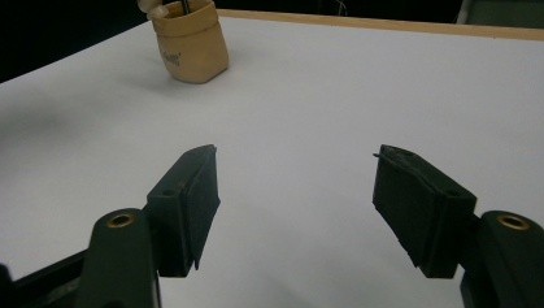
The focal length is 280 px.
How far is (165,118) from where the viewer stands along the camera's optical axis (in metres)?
0.292

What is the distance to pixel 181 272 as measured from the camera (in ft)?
0.241

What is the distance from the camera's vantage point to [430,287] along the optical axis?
0.447ft

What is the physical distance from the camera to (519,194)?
0.166 m

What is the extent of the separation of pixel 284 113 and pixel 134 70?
0.857ft

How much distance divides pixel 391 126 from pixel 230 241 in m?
0.155

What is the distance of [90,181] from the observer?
9.26 inches

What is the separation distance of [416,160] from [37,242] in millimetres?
243

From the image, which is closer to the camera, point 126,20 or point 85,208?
point 85,208

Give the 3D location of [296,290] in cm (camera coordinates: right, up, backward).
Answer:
(1.3, -7.1, -14.6)

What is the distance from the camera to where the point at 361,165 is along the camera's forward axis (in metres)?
0.203

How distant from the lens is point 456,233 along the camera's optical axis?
70 millimetres

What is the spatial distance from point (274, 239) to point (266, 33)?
35.6 cm

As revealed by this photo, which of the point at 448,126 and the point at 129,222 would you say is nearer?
the point at 129,222

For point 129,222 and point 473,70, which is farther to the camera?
point 473,70

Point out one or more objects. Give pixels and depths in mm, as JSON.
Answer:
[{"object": "distant cup", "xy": [191, 42], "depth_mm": 307}]

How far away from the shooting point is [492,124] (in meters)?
0.214

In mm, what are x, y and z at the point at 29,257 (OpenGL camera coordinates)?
(-162, -69, -187)
